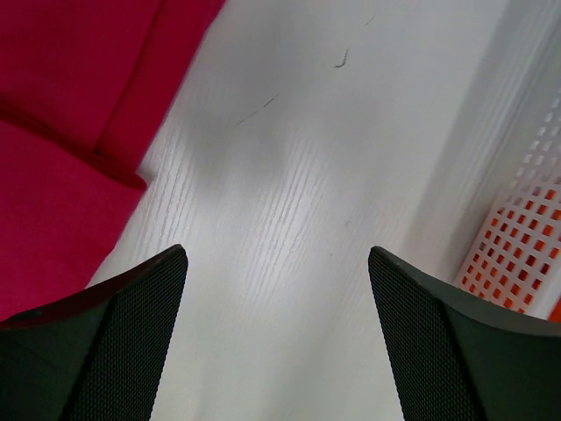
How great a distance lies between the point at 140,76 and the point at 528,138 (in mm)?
279

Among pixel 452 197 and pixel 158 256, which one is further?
pixel 452 197

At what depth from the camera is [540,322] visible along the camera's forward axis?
71mm

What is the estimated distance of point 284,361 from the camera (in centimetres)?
30.3

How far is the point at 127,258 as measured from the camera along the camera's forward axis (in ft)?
0.835

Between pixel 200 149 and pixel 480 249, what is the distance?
22.8cm

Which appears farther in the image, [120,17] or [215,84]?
[215,84]

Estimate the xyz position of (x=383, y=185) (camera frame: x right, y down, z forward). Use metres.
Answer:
(0.078, -0.019, 0.263)

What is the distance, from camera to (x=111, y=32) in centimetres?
19.5

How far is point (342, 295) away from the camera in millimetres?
289

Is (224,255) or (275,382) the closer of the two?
(224,255)

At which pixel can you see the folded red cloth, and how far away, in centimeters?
[70, 132], 20.6 centimeters

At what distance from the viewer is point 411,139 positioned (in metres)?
0.254

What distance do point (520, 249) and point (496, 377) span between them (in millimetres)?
205

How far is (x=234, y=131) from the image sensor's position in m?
0.236

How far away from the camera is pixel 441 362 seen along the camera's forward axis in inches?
3.25

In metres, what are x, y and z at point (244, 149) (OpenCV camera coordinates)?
(-0.026, -0.042, 0.241)

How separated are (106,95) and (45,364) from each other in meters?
0.182
